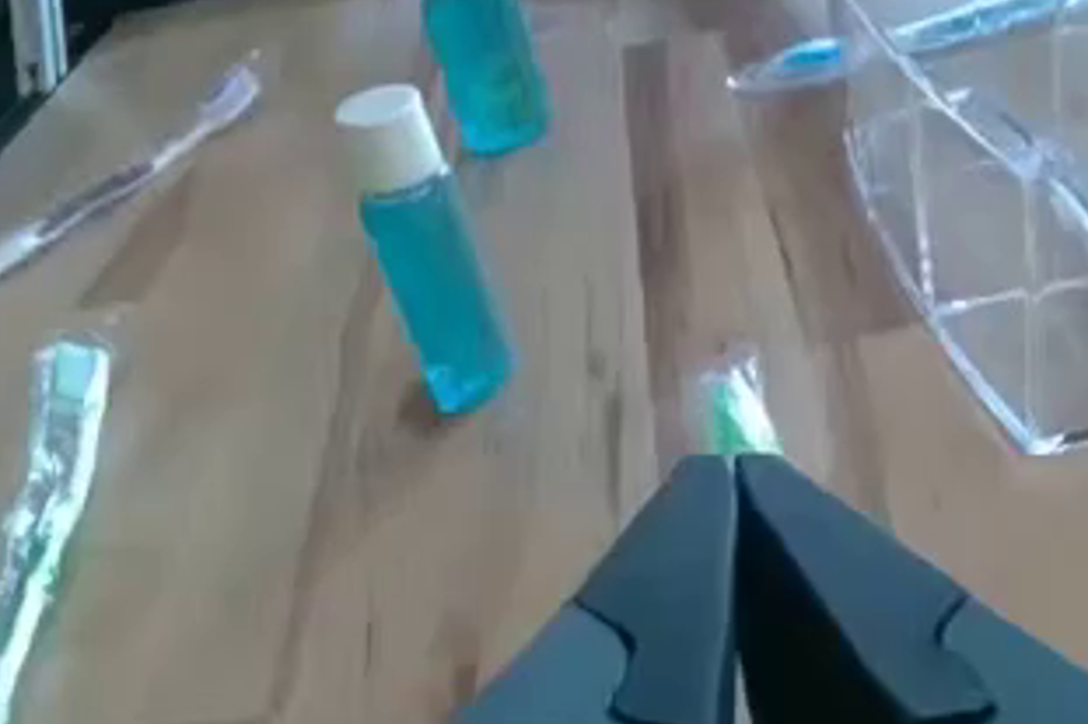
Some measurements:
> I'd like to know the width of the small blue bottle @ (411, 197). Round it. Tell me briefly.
I'd say 1 inch.
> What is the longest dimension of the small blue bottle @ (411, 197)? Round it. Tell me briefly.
That's around 4 inches.
